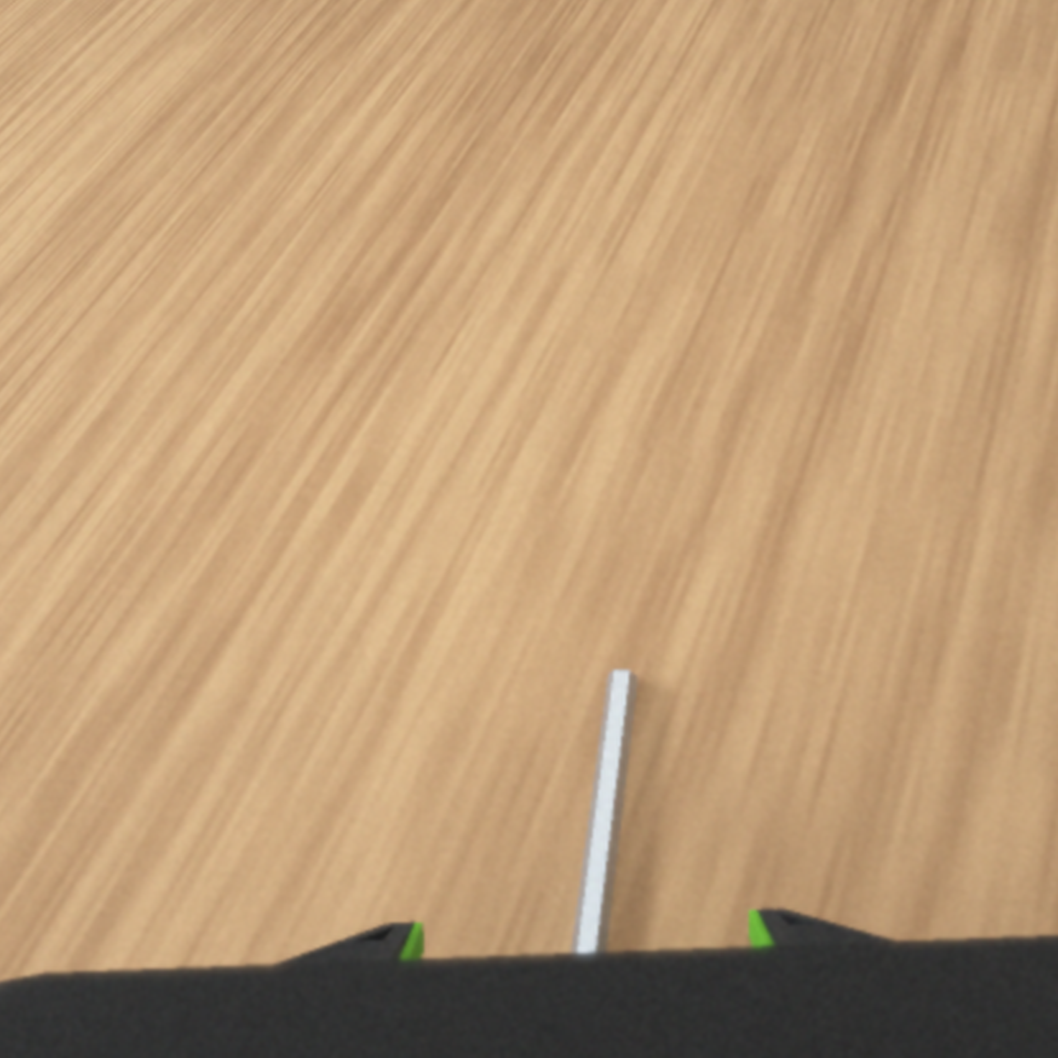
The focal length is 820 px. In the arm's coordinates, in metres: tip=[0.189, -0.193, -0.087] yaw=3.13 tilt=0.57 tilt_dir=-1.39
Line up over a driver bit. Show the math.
Driver bit: pixel (604, 816)
Where the gripper would land: (589, 931)
Gap right in the picture ≈ 0.003 m
Gap up in the picture ≈ 0.018 m
Picture right, in the arm's axes = (cos(yaw), sin(yaw)) = (cos(3.13), sin(3.13)) = (-1.000, 0.012)
Picture up, in the arm's axes = (-sin(yaw), cos(yaw)) = (-0.012, -1.000)
Move = gap right × picture right + gap up × picture up = 0.003 × (-1.000, 0.012) + 0.018 × (-0.012, -1.000) = (-0.003, -0.018) m
Target = tip + move = (0.189, -0.193) + (-0.003, -0.018) = (0.186, -0.211) m
Distance to move = √((-0.003)² + (-0.018)²) = 0.018 m
Already lined up (within 0.02 m)? 0.018 < 0.02, so yes
